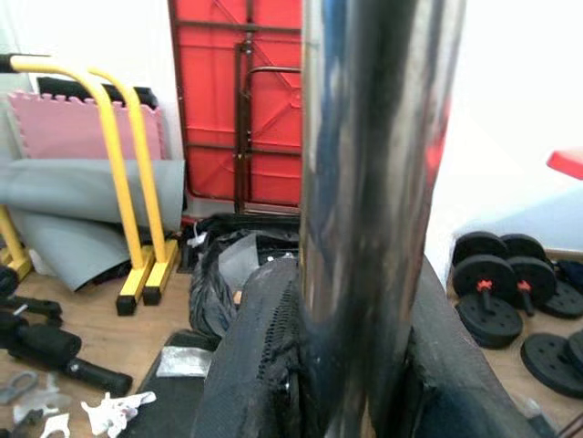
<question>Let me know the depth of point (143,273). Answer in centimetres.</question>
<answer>129.0 cm</answer>
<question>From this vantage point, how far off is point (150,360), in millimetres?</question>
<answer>1056 mm</answer>
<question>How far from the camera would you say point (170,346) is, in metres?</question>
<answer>1.098 m</answer>
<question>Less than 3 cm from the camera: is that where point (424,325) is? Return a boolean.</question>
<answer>false</answer>
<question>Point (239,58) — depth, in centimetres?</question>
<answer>116.9 cm</answer>
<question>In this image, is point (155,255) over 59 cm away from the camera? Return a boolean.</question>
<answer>true</answer>
